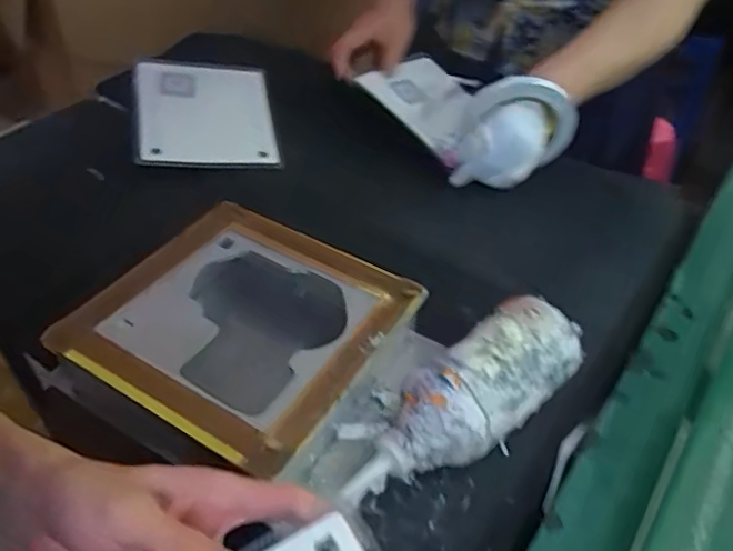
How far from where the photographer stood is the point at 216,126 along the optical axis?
67.8 cm

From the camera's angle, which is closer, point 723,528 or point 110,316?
point 723,528

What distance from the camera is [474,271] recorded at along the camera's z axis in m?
0.588

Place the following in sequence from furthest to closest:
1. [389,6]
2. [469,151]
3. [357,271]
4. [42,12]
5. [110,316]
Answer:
[42,12] > [389,6] > [469,151] > [357,271] > [110,316]

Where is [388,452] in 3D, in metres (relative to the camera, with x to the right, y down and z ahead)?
(0.014, 0.117, 0.407)

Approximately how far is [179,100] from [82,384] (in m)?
0.353

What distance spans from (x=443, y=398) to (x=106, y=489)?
0.211 m

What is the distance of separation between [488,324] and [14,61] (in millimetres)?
2003

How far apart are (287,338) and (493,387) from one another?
227 mm

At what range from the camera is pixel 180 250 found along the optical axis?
0.509 meters

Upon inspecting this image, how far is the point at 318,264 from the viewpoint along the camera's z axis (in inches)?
20.08

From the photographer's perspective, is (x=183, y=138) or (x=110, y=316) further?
(x=183, y=138)

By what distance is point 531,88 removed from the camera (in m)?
0.602

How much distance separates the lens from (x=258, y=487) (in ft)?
1.020

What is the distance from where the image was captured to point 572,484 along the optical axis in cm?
41.7

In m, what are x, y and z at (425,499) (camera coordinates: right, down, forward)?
(0.041, 0.155, 0.428)

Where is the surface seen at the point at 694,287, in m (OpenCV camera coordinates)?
(0.290, 0.010, 0.546)

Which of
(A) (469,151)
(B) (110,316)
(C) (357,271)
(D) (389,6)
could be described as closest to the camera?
(B) (110,316)

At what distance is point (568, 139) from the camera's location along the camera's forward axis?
65.0 cm

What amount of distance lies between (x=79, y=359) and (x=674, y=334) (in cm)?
46.0

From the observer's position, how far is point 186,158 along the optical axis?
64.9cm

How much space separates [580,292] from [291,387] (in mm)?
303
